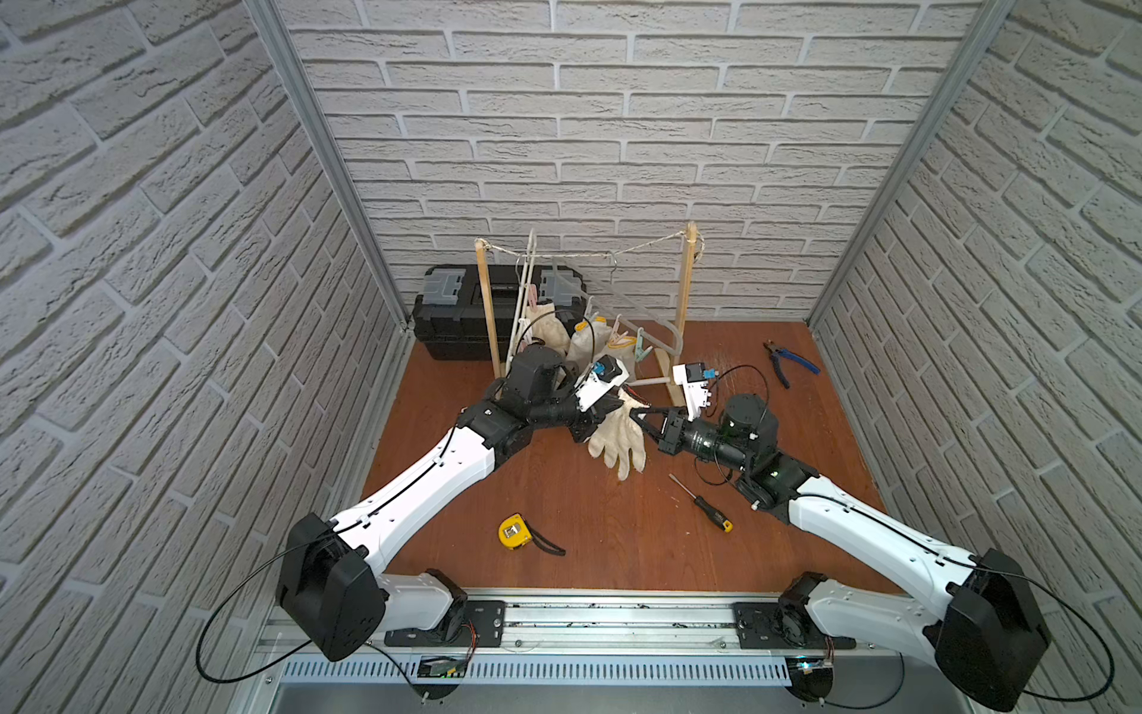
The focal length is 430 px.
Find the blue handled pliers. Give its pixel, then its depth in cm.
(777, 353), 114.7 cm
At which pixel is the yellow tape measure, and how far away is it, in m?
(514, 531), 0.832 m
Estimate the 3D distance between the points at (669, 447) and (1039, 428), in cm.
54.7
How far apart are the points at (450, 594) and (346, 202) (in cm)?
83.7
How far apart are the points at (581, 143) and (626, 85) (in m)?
0.136
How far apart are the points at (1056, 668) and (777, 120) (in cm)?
100.0
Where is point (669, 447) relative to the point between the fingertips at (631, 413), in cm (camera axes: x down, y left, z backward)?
4.3, -4.9, 8.3
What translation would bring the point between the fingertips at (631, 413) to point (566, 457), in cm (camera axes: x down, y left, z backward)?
12.5, 12.2, -22.3
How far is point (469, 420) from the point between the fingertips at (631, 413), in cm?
29.2
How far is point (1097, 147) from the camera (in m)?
0.562
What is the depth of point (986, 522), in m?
0.726
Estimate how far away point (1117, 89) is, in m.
0.543
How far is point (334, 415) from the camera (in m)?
0.946
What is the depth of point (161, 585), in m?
0.563
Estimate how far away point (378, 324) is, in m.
1.151
